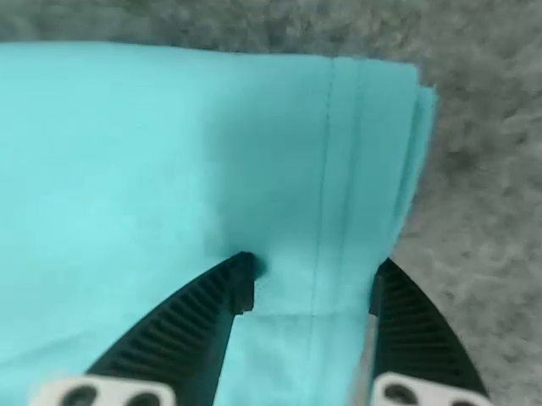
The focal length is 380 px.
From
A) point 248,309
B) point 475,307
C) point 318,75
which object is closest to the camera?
point 318,75

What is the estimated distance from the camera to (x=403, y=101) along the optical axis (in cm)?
10.8

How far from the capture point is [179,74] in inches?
4.33

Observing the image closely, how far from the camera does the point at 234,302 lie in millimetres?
119

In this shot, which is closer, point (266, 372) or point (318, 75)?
point (318, 75)

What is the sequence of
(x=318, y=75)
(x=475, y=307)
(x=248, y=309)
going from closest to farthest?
(x=318, y=75) < (x=248, y=309) < (x=475, y=307)

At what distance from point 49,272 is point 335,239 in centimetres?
10.6

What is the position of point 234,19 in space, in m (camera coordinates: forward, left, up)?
(0.110, 0.013, 0.053)

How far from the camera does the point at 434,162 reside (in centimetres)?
12.5

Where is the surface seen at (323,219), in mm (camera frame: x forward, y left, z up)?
(124, -14, -5)

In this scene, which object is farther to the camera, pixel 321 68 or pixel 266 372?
pixel 266 372

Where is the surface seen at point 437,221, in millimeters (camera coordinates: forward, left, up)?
(134, -55, -6)

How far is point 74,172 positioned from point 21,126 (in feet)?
0.07

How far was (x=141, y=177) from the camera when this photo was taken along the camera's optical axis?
4.91 inches

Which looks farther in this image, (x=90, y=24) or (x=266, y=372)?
(x=266, y=372)

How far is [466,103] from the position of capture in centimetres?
11.7

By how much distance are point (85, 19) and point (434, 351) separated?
0.13 metres

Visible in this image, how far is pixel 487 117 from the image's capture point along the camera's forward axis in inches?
4.66

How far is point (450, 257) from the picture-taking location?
140 millimetres

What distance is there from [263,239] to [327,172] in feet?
0.11

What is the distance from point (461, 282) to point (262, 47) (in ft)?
0.36

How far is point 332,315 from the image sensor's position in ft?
0.46
